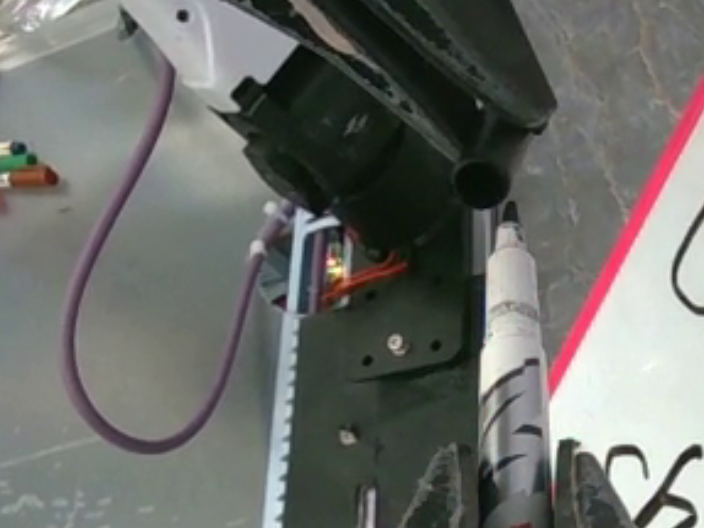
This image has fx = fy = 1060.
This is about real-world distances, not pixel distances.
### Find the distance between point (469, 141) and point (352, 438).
About 0.367 metres

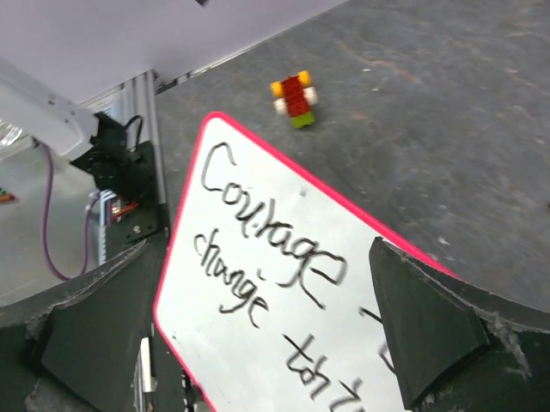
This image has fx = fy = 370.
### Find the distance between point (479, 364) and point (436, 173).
About 0.453 metres

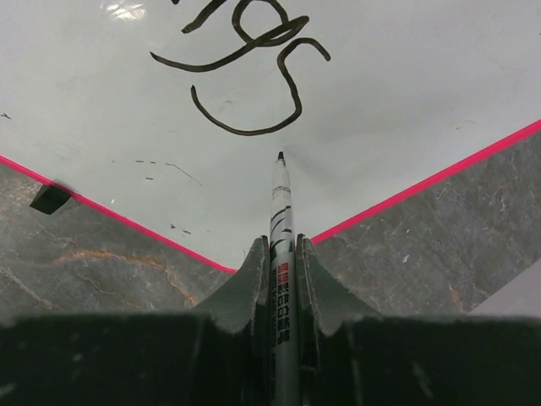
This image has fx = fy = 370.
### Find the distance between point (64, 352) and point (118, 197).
About 0.216 metres

